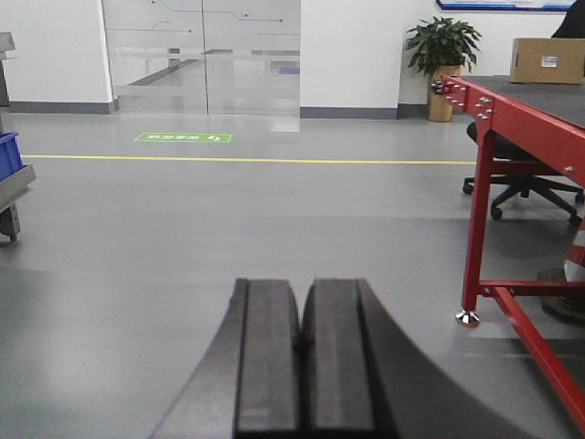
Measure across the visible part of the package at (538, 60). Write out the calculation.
Physical span ≈ 24.0 cm
Opposite edges: (512, 60), (584, 61)
Span in the image = sqrt((584 - 512)^2 + (61 - 60)^2) = 72 px
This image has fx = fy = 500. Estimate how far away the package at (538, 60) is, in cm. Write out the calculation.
Distance from the camera = focal length * physical span / span in the image = 500 * 24.0 / 72 = 166.7 cm
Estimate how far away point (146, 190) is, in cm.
285.2
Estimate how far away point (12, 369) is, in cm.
144.4
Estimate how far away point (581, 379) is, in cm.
142.3
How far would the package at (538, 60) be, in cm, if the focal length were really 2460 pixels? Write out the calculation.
Distance from the camera = focal length * physical span / span in the image = 2460 * 24.0 / 72 = 820.0 cm
